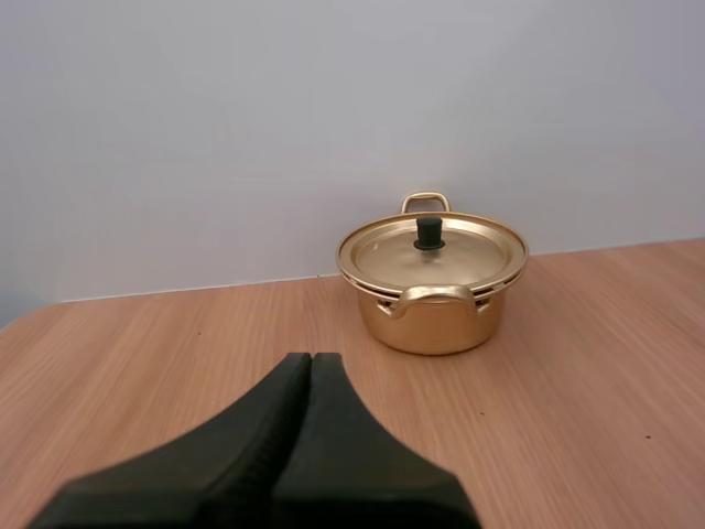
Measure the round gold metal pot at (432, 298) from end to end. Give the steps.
Physical size ≈ 15.8 cm
Endpoints: (347, 237), (502, 312)
Apparent size = sqrt((502 - 347)^2 + (312 - 237)^2) = 172 px
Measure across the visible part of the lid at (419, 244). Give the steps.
Physical size ≈ 16.8 cm
Endpoints: (340, 245), (524, 243)
Apparent size = sqrt((524 - 340)^2 + (245 - 243)^2) = 184 px
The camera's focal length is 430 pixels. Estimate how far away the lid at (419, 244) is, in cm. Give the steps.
Distance = focal length * physical size / apparent size = 430 * 16.8 / 184 = 39.3 cm
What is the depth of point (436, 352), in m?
0.359
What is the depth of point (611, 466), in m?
0.259
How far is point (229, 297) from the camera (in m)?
0.487
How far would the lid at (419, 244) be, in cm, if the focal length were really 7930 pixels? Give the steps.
Distance = focal length * physical size / apparent size = 7930 * 16.8 / 184 = 724.0 cm
